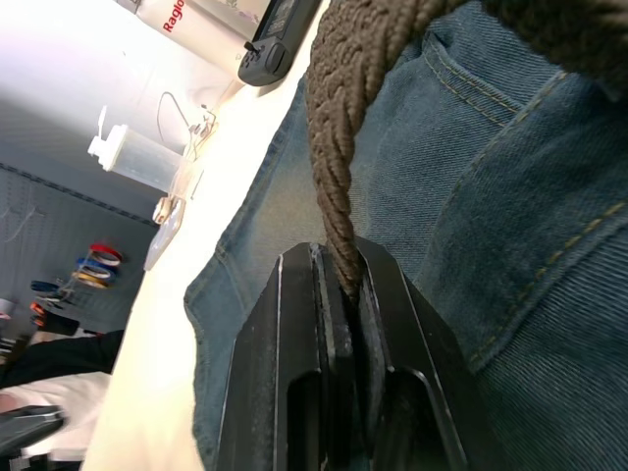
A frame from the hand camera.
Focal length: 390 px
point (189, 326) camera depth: 44.2cm
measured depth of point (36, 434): 21.2cm
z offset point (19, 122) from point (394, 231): 65.5cm
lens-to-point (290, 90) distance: 42.4cm
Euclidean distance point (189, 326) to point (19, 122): 71.0cm
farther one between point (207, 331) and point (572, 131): Point (207, 331)
